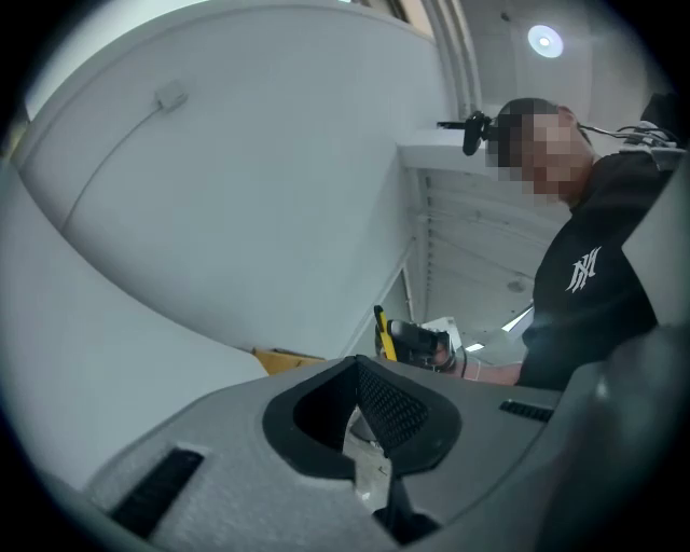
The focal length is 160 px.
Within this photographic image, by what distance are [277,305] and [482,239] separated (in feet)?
6.856

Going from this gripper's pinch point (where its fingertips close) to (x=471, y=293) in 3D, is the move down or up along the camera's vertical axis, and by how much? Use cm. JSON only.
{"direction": "down", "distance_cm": 23.9}

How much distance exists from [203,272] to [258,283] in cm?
24.5

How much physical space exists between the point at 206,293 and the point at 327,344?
1.052m

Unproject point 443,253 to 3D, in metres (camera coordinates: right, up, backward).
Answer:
(1.356, 0.311, -2.083)

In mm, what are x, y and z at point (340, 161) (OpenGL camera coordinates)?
(-38, 636, -791)

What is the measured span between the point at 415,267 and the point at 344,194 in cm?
186.0

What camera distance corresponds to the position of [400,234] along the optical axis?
171.8 centimetres

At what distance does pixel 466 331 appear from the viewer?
3.294 meters

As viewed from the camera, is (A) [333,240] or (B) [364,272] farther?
(B) [364,272]

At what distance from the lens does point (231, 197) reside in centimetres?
49.9

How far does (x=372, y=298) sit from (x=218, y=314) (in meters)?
1.437

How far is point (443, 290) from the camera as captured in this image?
274.6cm

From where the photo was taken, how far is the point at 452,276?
7.570 ft

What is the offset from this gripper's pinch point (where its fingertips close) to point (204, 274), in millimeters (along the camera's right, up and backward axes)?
(-556, 59, -398)

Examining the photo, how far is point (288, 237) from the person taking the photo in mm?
746

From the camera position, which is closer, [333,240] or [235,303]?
[235,303]

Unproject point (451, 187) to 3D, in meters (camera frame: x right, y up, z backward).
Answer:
(1.010, 0.865, -1.308)

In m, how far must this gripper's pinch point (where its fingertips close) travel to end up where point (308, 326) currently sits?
1.049

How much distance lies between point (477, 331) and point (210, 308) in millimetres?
4388

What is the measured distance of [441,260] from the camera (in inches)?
87.03

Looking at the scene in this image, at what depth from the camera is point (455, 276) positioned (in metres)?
2.252

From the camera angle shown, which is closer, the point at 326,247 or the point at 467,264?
the point at 326,247

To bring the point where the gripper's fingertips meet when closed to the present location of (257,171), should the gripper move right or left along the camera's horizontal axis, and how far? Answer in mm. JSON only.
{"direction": "left", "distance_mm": 362}

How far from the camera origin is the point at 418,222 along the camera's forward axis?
167.6 centimetres

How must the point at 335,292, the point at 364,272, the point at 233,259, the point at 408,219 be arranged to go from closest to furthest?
the point at 233,259 < the point at 335,292 < the point at 364,272 < the point at 408,219

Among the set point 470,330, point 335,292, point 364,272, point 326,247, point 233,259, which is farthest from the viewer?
point 470,330
